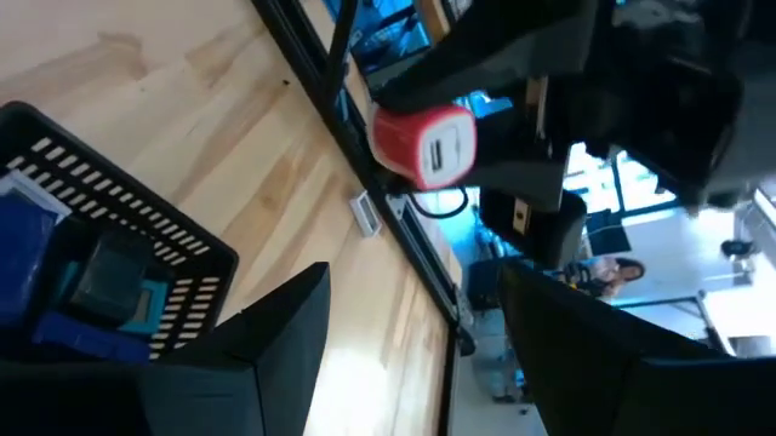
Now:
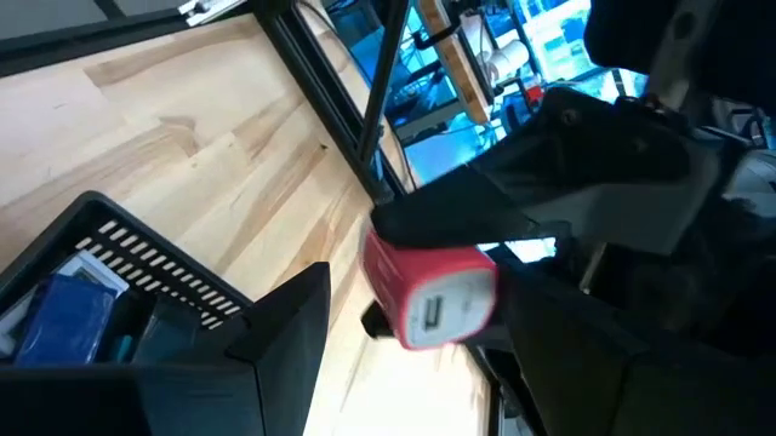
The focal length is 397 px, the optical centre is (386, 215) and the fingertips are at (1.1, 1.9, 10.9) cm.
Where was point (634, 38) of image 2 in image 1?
out of view
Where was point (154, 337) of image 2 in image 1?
[103, 264]
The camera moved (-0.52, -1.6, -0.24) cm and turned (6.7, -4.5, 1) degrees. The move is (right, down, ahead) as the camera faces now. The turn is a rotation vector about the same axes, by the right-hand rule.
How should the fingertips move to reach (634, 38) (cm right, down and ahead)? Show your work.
Match in image 1: out of view, so can't triangulate
Depth ≈ 12.6 cm
Right of the camera ≈ 8.0 cm
Down from the camera ≈ -5.7 cm
From the fingertips = (right, down, depth) − fingertips = (8.0, -5.7, 12.6) − (1.1, 1.9, 10.9) = (6.9, -7.6, 1.7) cm
If I closed now, would that point be between the fingertips? no
